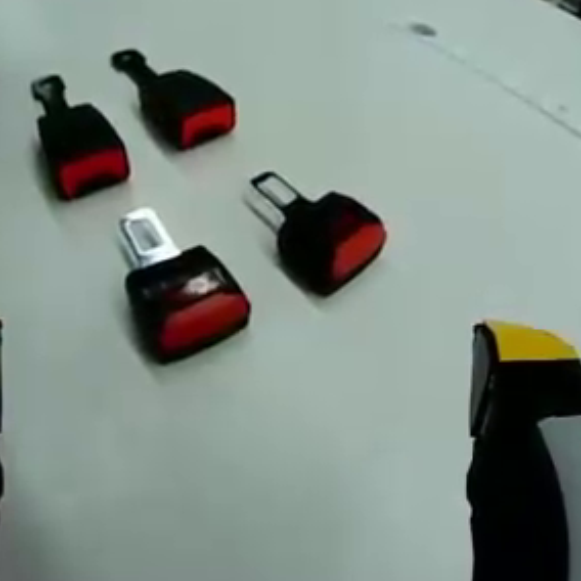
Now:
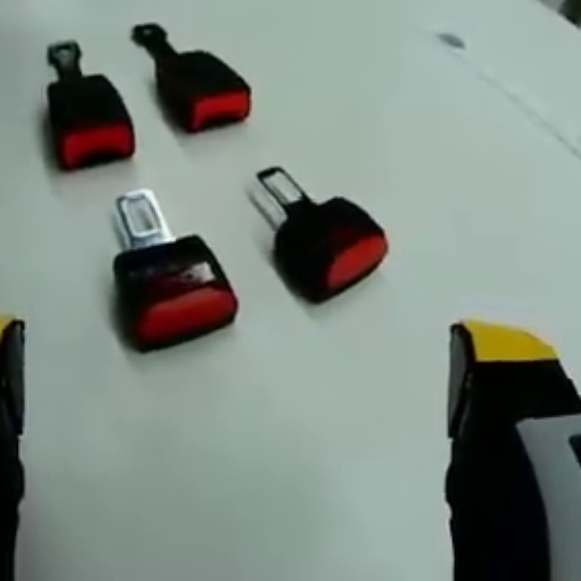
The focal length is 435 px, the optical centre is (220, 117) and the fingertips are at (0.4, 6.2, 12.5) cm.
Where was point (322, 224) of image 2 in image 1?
[319, 220]
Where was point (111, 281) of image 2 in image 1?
[125, 299]
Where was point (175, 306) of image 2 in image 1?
[190, 316]
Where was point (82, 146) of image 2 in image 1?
[79, 174]
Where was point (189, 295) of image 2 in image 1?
[202, 304]
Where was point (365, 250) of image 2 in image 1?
[364, 240]
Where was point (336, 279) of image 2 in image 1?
[340, 271]
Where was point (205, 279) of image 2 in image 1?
[214, 286]
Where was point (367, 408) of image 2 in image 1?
[387, 390]
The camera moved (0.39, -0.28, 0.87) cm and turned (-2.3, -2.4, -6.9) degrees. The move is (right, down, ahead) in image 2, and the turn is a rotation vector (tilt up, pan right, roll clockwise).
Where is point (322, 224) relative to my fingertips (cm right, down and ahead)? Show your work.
In image 1: (319, 220)
Lens distortion: small
Corrected for the turn = (319, 220) rotated by (2.3, 2.4, 6.9) degrees = (325, 215)
Disparity in y = 215 - 224 = -9 px, too small to triangulate
Depth by eye ≈ 22.2 cm
Right of the camera ≈ 5.4 cm
Down from the camera ≈ 5.7 cm
From the fingertips = (right, down, depth) - fingertips = (5.4, 5.7, 22.2) - (0.4, 6.2, 12.5) = (5.0, -0.5, 9.7) cm
Between the fingers? no
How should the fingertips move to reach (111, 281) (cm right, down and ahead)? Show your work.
In image 1: (125, 299)
Lens distortion: too large to triangulate
Depth by eye ≈ 21.2 cm
Right of the camera ≈ -5.7 cm
Down from the camera ≈ 8.6 cm
From the fingertips = (right, down, depth) - fingertips = (-5.7, 8.6, 21.2) - (0.4, 6.2, 12.5) = (-6.1, 2.4, 8.7) cm
Between the fingers? no
